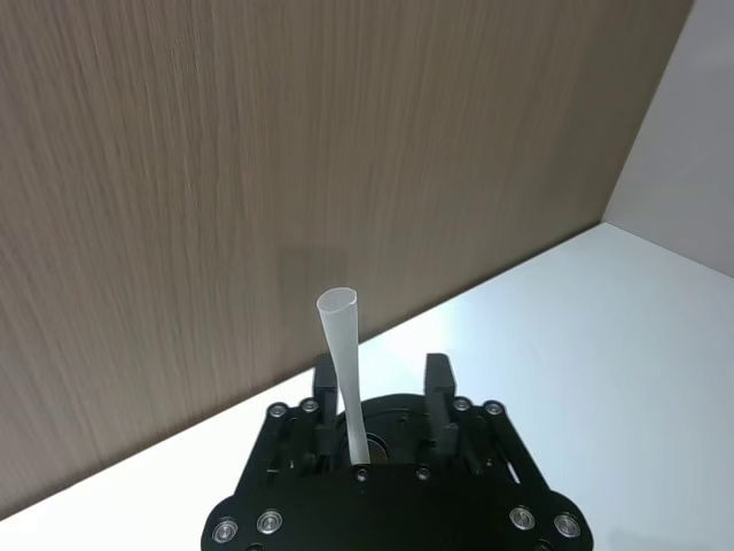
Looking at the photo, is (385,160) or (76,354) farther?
(385,160)

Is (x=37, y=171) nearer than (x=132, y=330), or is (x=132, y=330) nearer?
(x=37, y=171)

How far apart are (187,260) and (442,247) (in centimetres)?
24.1

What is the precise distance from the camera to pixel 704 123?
53.3 cm

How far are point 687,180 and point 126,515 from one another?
68.2cm

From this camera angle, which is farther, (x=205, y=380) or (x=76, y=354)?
(x=205, y=380)

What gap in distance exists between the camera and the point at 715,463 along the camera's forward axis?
0.34m

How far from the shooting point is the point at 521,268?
0.55 m

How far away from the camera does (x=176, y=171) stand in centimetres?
22.0

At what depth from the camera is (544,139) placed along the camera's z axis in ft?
1.45

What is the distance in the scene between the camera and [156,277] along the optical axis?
0.794 ft

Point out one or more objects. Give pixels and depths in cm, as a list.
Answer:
- straw (341, 344): 12.6 cm

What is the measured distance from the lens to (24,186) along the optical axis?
18.2cm

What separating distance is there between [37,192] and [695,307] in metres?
0.62

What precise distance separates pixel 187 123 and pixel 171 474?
8.50 inches

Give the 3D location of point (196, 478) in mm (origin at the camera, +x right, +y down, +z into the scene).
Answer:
(-108, 128, 286)

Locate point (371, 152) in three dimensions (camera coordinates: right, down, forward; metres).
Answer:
(0.003, -0.083, 0.298)

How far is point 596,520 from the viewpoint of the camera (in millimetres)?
290
